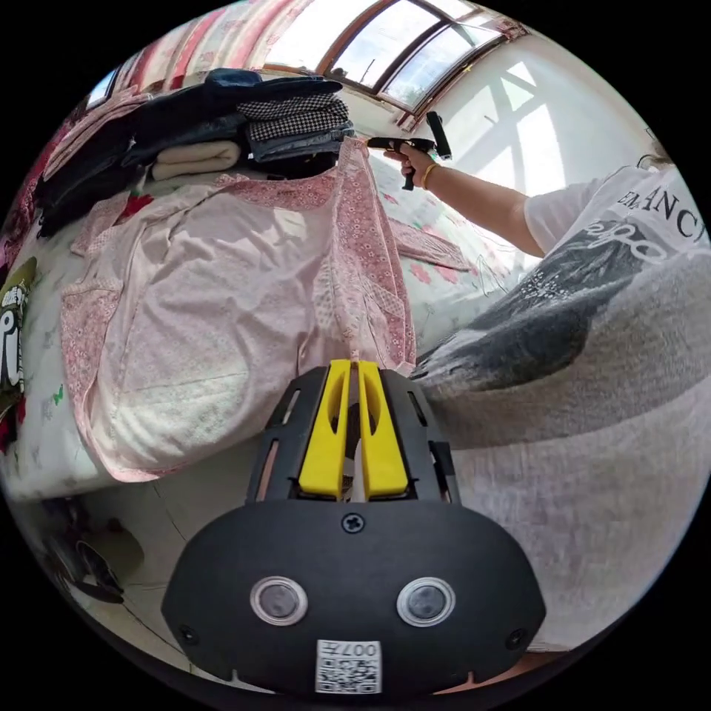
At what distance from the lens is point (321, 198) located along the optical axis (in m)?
0.468

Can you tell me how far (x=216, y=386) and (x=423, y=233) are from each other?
84.2 centimetres

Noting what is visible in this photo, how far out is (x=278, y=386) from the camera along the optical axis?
32.1 centimetres

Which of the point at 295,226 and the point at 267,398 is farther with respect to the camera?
the point at 295,226

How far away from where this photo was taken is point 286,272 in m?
0.378

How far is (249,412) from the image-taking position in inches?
11.61

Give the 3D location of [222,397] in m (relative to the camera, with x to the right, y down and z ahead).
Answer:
(-0.201, 0.053, 0.272)

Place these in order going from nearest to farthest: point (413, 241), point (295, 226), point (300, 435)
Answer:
point (300, 435) < point (295, 226) < point (413, 241)

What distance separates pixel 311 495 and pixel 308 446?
1.8 cm

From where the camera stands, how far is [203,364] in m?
0.269

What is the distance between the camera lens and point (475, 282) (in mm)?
794

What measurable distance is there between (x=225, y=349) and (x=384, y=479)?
0.318m

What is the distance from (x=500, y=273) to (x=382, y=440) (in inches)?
54.88

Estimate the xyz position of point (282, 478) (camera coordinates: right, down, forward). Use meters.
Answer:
(-0.025, 0.039, 0.061)

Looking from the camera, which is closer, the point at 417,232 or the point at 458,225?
the point at 417,232

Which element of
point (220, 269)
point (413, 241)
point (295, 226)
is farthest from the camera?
point (413, 241)

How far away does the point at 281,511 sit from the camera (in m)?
0.047

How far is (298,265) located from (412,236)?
19.20 inches

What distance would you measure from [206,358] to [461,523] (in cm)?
35.3

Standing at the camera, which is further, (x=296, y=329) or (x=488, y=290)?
(x=488, y=290)

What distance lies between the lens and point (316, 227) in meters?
0.446

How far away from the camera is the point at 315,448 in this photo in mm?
72

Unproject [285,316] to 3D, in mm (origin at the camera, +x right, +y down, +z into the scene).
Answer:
(-125, -79, 347)
